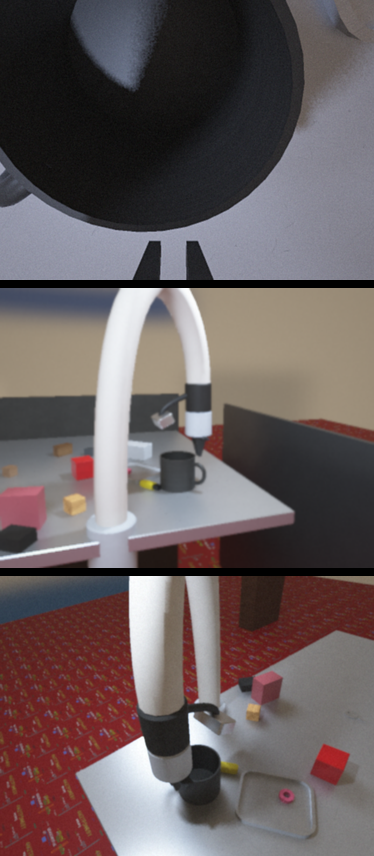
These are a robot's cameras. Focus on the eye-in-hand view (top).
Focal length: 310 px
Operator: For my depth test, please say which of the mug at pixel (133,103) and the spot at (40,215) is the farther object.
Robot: the spot at (40,215)
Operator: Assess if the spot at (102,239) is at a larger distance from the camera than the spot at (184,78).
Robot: yes
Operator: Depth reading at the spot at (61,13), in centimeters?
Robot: 12.7 cm
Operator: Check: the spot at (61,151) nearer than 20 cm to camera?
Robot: yes
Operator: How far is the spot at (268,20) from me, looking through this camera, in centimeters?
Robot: 8.6 cm
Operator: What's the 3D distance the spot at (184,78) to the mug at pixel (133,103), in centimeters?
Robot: 3.0 cm
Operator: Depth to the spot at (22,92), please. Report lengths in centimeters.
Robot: 10.2 cm
